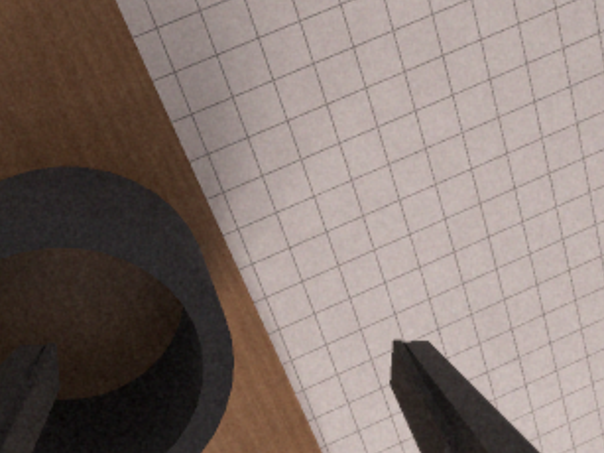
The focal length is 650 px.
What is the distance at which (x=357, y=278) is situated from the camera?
0.791 ft

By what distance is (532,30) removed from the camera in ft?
0.746

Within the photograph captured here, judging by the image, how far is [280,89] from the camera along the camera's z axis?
0.686 feet

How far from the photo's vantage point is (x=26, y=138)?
190mm

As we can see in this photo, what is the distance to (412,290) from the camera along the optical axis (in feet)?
0.819

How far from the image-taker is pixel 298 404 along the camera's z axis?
0.824 feet

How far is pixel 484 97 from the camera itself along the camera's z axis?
0.231m

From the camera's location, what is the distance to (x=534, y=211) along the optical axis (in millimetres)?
253
